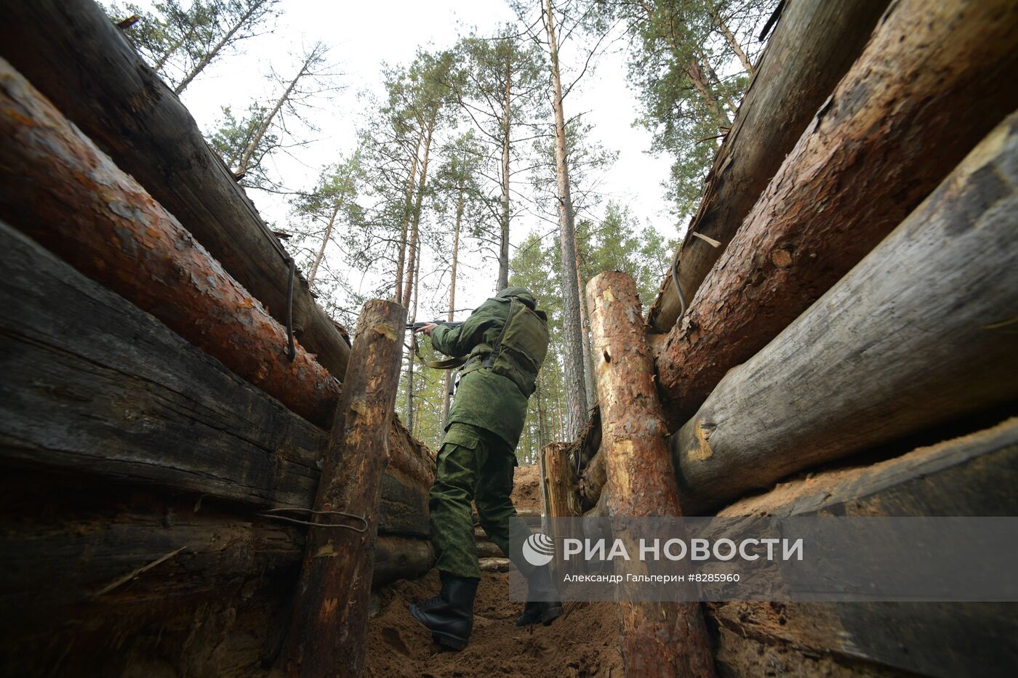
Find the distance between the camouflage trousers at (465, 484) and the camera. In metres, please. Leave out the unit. 2.12
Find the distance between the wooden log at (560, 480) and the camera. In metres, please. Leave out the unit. 2.54
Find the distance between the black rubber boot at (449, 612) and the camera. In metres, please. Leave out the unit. 1.90
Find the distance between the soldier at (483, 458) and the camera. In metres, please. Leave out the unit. 2.24
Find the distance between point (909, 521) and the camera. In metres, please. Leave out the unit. 0.90
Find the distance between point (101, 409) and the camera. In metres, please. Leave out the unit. 0.99
